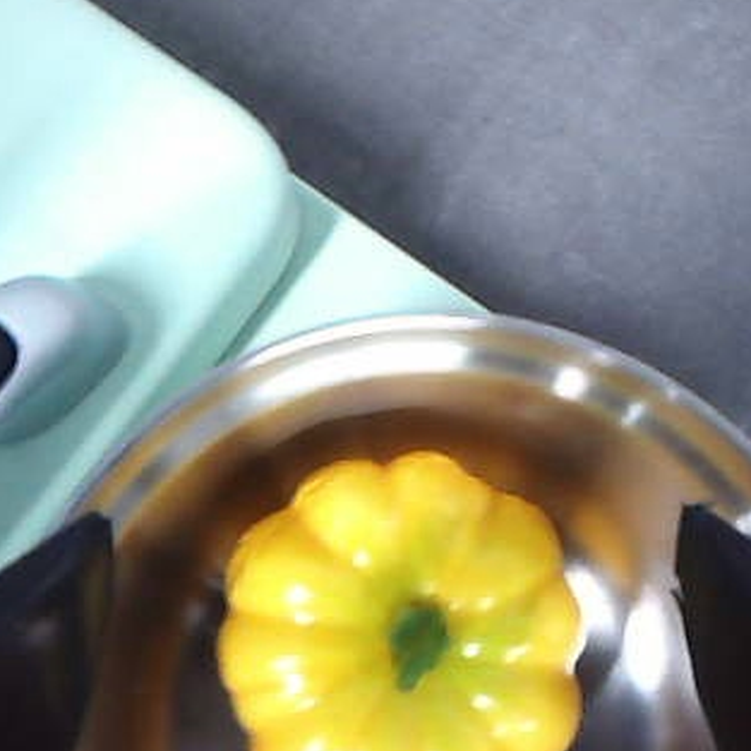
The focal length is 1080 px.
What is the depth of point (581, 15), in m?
0.372
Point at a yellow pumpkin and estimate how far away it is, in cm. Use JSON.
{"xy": [401, 646], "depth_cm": 21.6}
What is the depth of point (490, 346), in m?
0.201
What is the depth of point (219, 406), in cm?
19.7
